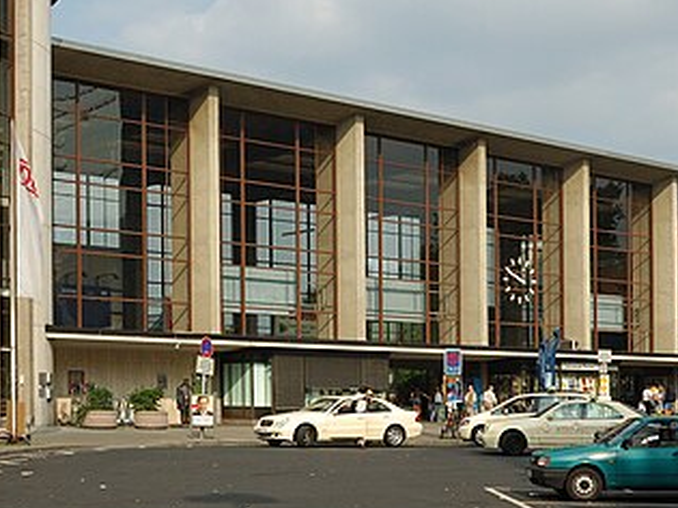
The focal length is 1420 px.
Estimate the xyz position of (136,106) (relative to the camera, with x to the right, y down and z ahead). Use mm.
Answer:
(-8786, -6414, 62345)

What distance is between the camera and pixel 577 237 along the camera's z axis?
76137 millimetres

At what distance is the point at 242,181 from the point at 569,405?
109 feet

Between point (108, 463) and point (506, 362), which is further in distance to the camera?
point (506, 362)

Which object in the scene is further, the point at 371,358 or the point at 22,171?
the point at 371,358

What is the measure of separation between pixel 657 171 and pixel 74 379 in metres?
36.8

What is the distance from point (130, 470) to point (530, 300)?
4586 centimetres

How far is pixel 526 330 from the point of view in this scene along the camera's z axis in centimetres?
7394

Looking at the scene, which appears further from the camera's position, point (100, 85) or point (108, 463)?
point (100, 85)

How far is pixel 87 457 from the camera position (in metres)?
34.1

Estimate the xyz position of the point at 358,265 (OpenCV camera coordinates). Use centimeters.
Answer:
(90, 55, 6572)

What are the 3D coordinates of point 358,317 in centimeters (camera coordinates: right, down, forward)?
(90, 292, 6555)

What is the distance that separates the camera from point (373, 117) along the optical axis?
67432mm

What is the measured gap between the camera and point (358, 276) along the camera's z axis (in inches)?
2585

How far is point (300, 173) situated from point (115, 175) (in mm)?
9529

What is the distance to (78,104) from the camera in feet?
199

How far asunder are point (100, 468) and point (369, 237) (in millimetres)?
40494

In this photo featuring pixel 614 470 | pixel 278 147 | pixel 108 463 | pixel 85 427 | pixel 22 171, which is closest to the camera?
pixel 614 470

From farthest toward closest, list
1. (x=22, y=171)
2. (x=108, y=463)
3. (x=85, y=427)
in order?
(x=85, y=427) → (x=22, y=171) → (x=108, y=463)

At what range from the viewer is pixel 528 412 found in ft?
124

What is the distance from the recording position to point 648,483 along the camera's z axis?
867 inches

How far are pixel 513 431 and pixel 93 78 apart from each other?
31832 mm

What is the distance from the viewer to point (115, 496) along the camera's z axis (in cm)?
2213
